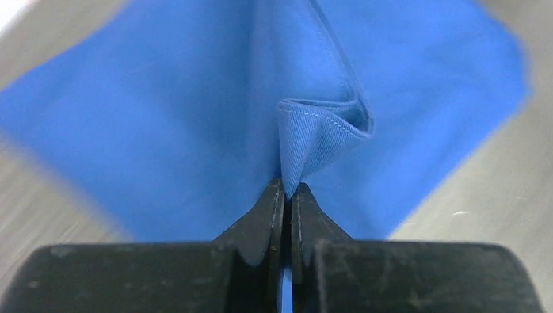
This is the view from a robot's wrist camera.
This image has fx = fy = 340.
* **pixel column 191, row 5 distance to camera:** 12.8 inches
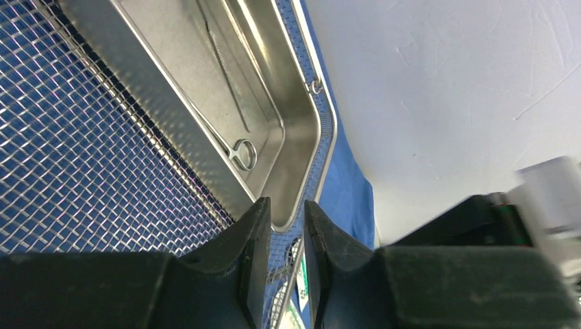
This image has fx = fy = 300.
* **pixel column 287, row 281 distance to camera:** 13.8 inches
